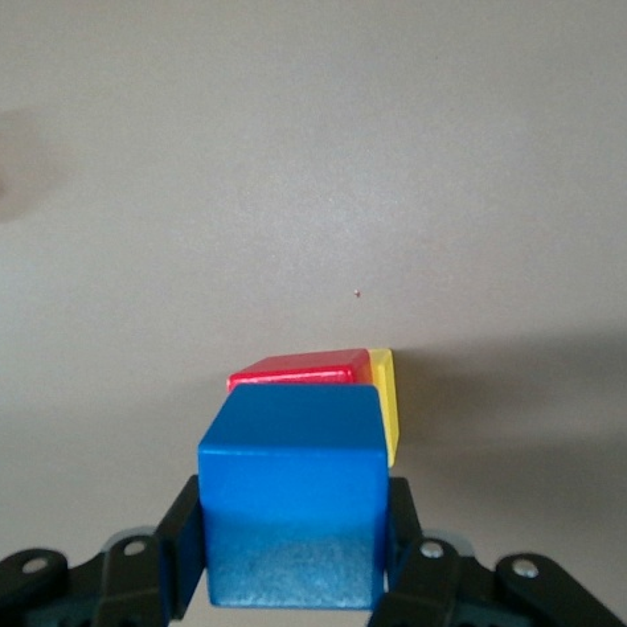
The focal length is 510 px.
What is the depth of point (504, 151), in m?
0.260
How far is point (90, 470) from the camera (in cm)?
32.1
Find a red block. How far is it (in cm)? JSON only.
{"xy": [330, 367], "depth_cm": 18.9}
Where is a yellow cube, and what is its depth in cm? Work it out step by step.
Pixel: (380, 356)
Opposite edges: (380, 350), (394, 460)
Size in the image = √((394 − 380)² + (460 − 350)²) = 111 px
Actual size ≈ 5.9 cm
Depth = focal length × actual size ÷ size in the image = 510 × 5.9 ÷ 111 = 27.1 cm
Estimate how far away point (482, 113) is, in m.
0.261
